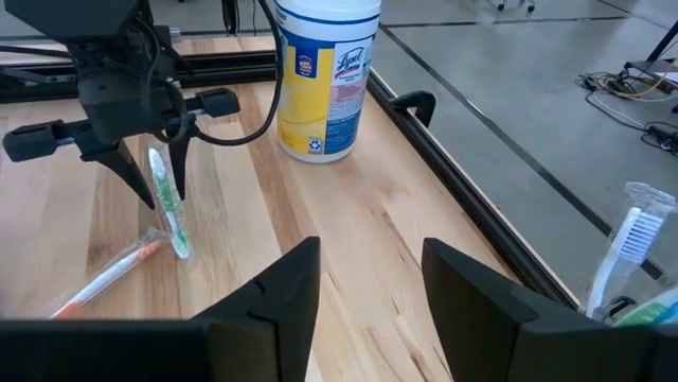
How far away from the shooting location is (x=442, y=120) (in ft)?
6.955

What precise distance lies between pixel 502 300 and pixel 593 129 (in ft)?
9.097

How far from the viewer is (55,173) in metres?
0.385

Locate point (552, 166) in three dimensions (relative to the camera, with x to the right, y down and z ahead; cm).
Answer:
(120.4, -14.6, 192.8)

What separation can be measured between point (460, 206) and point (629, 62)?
3.459m

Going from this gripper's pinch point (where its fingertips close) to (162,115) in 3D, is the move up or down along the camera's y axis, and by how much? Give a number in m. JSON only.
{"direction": "up", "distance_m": 0.079}

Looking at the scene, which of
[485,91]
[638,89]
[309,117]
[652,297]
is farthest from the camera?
[638,89]

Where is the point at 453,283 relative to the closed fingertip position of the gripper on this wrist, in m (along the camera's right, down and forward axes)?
(0.016, 0.003, -0.029)

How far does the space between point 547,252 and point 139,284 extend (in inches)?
63.57

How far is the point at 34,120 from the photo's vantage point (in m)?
0.439

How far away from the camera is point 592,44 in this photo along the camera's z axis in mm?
3296

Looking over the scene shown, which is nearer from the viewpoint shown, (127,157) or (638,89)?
(127,157)

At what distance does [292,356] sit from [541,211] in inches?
73.73

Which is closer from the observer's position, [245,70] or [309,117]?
[309,117]

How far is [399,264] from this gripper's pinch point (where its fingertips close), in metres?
0.256

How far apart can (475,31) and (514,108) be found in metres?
1.302

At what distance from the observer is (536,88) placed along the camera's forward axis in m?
2.558

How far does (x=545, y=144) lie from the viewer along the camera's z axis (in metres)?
2.063

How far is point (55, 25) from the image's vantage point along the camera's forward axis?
0.656ft

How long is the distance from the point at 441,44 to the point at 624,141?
1.541 meters

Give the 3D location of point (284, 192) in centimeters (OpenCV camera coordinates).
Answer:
(-6.4, 0.1, 40.4)

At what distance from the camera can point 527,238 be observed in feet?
5.022

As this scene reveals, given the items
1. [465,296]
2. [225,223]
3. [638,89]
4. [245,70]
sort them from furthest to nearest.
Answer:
[638,89] → [245,70] → [225,223] → [465,296]

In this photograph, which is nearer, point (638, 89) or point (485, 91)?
point (485, 91)

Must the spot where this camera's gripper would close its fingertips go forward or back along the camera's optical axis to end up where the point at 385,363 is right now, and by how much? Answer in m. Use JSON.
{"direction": "forward", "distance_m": 0.175}

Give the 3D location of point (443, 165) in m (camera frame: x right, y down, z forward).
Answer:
(0.136, -0.035, 0.449)

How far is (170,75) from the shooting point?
51.4 centimetres
